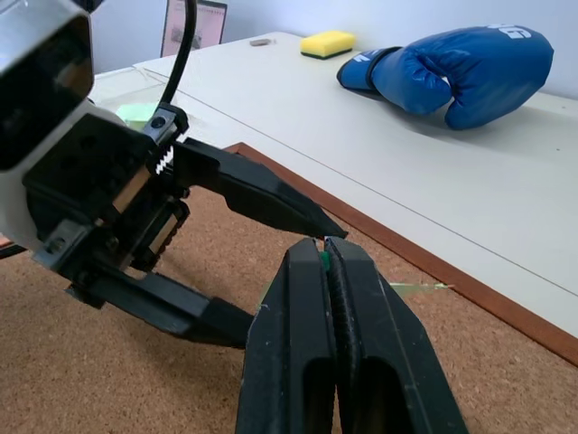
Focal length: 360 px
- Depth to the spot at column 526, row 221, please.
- 29.5 centimetres
